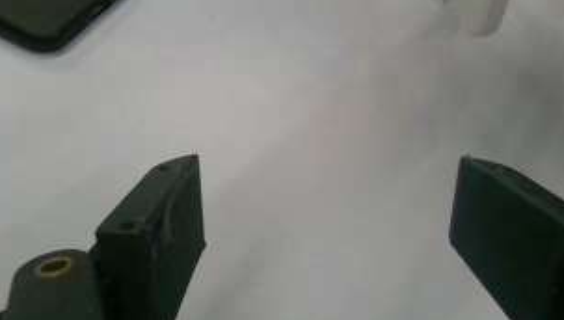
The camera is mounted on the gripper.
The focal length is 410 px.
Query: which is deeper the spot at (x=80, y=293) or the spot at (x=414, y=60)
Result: spot at (x=414, y=60)
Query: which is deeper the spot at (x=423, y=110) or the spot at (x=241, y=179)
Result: spot at (x=423, y=110)
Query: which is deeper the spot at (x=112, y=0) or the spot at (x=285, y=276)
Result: spot at (x=112, y=0)
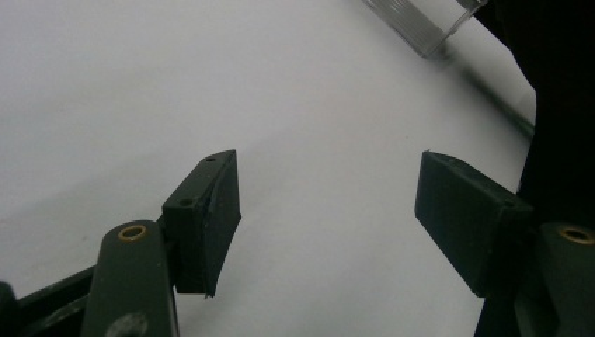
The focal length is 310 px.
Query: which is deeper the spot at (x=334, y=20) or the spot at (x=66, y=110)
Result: spot at (x=334, y=20)
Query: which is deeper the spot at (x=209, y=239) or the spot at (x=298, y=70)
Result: spot at (x=298, y=70)
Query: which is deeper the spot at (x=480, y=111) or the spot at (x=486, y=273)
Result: spot at (x=480, y=111)
